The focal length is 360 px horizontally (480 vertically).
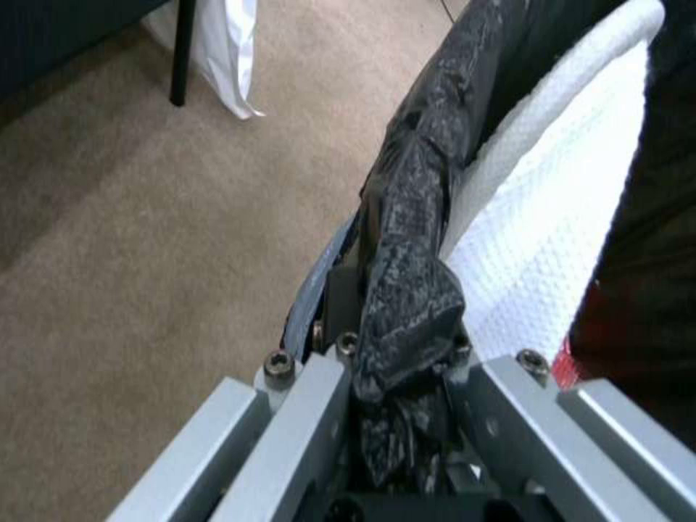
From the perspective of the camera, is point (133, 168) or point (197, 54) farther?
point (197, 54)

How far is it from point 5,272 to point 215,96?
40.6 centimetres

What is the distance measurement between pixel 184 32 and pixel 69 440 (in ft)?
1.524

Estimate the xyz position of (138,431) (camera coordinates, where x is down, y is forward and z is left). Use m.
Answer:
(0.150, 0.406, 0.244)

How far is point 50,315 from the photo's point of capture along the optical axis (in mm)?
413

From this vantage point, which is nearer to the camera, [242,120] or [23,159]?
[23,159]

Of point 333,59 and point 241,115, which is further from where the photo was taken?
point 333,59

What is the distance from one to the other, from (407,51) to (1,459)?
1.230 metres

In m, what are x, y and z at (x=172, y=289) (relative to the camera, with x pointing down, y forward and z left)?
(0.033, 0.498, 0.249)

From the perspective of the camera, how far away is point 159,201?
54.5cm

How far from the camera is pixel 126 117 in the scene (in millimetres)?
580

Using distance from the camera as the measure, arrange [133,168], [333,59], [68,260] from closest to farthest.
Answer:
[68,260] → [133,168] → [333,59]

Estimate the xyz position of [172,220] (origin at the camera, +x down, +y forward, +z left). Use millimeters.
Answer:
(-43, 541, 271)

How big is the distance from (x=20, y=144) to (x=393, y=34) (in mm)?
1063

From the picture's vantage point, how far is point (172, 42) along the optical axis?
0.678m

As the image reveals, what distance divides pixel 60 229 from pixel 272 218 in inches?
11.74

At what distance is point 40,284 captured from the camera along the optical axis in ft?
1.381

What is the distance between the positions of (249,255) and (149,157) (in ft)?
0.652

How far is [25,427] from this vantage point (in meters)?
0.360

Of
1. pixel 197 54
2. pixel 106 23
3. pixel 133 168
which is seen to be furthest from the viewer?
pixel 197 54

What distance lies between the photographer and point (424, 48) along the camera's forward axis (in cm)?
130.5

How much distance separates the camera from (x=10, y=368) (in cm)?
37.5

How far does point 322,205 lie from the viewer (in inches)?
27.65
